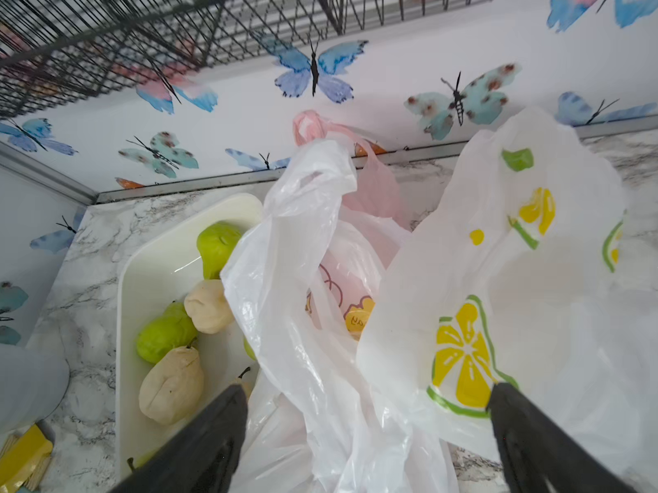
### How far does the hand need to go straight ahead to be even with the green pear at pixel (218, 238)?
29.7 cm

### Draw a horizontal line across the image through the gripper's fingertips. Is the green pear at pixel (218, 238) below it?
no

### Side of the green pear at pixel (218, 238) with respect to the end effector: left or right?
left

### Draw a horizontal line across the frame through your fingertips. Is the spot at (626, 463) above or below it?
below

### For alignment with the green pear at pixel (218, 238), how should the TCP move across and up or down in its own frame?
21.1 cm left and 8.3 cm down

